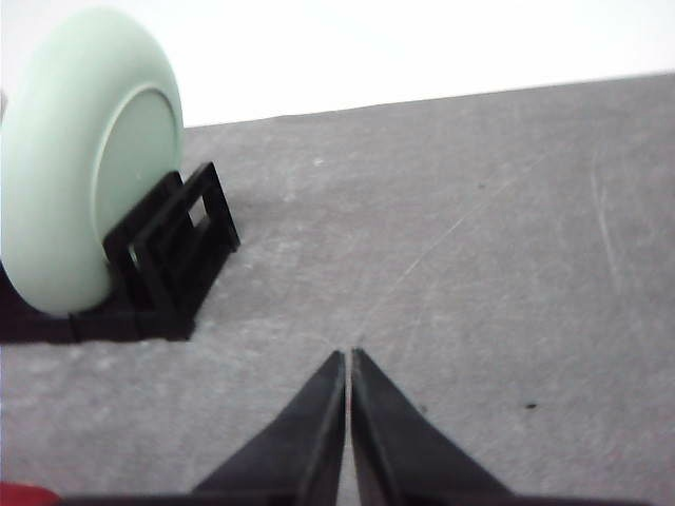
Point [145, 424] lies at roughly 269 mm from the camera.
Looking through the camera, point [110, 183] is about 285 mm away.
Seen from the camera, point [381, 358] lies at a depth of 281 mm.
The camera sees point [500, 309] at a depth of 302 mm.
